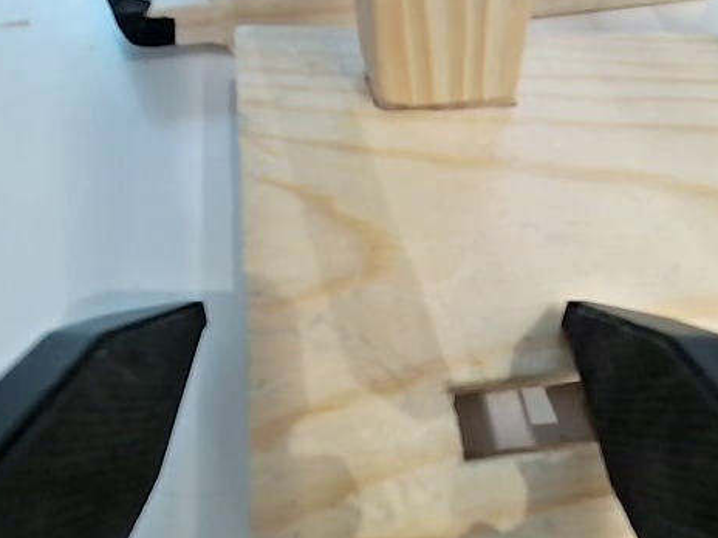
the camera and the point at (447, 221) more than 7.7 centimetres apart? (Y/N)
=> Y
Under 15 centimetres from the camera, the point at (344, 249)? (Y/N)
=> Y
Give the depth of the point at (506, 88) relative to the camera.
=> 13 centimetres
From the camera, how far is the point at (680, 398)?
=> 6 centimetres
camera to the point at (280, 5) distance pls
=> 16 centimetres
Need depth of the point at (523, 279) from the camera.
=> 10 centimetres
